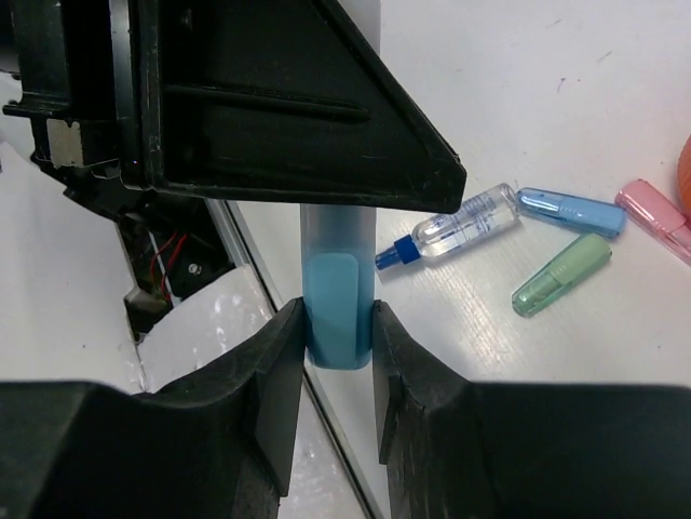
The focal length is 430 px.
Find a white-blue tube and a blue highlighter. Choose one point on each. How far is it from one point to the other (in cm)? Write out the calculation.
White-blue tube: pixel (447, 233), depth ~ 35.4 cm
Blue highlighter: pixel (337, 293), depth ~ 13.3 cm
Gap across the image ~ 8.8 cm
Depth gap = 35.4 - 13.3 = 22.1 cm
Total distance = sqrt(gap across the image**2 + depth gap**2) = sqrt(8.8**2 + 22.1**2) = 23.8 cm
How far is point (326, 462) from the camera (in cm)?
33.5
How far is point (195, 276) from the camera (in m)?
0.430
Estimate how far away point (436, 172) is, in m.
0.115
